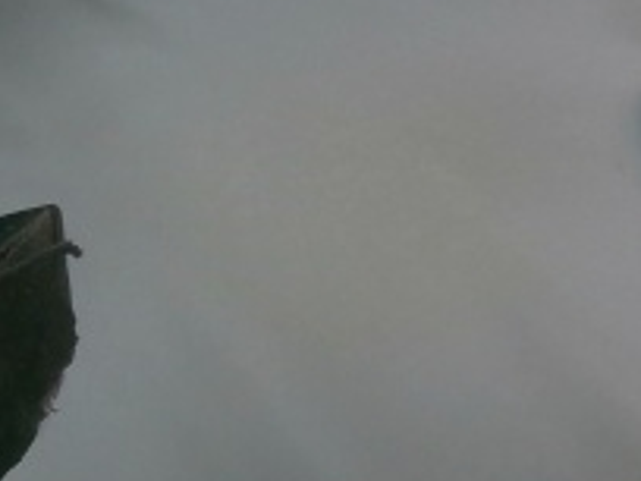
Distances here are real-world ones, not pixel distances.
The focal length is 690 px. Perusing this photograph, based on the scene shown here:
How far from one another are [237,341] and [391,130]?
0.375ft

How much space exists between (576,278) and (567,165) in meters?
0.06

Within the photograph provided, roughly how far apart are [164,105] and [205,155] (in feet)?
0.13

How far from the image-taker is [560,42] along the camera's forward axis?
0.32m

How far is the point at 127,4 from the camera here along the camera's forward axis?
355 millimetres

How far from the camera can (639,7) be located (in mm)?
340

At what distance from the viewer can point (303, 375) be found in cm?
20.1

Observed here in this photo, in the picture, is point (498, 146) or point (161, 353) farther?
point (498, 146)

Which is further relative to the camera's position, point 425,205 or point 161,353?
point 425,205

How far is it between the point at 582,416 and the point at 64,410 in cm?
14.4

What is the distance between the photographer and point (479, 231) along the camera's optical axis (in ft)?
0.78

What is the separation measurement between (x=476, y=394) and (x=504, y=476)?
0.079 ft

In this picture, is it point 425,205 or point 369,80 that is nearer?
point 425,205

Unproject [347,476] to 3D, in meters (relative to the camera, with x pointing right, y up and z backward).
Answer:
(0.007, -0.061, -0.180)

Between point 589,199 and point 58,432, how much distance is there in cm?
19.0

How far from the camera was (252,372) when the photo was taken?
20.2cm

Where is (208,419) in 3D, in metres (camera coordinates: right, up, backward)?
(-0.031, -0.049, -0.193)

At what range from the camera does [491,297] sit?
21.8 centimetres

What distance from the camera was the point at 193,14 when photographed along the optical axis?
1.137 ft

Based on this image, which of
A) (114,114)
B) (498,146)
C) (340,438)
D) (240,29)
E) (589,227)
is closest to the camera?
(340,438)

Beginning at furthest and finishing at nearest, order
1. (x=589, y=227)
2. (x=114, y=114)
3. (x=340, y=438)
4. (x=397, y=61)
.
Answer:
(x=397, y=61), (x=114, y=114), (x=589, y=227), (x=340, y=438)

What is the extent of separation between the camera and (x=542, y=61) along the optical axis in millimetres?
309

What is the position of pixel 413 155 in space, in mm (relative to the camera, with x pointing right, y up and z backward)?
(37, 33, -266)
